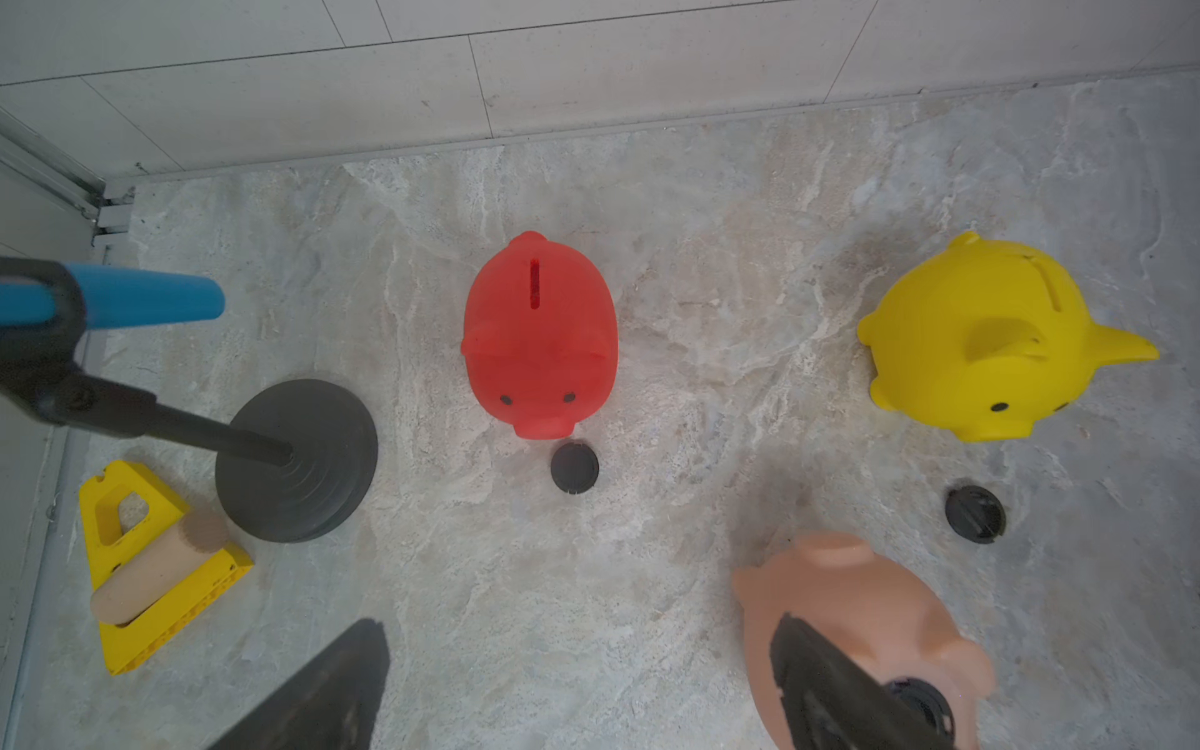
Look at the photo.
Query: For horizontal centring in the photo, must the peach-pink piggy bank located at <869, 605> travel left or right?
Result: left
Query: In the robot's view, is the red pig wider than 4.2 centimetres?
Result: yes
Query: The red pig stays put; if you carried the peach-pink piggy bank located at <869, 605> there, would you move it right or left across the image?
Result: left
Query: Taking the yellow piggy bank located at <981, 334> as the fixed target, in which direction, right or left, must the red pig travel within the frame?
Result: right
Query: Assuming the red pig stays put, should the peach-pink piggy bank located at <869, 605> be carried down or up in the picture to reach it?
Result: up
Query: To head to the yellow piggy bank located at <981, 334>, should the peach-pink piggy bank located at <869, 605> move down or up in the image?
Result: up
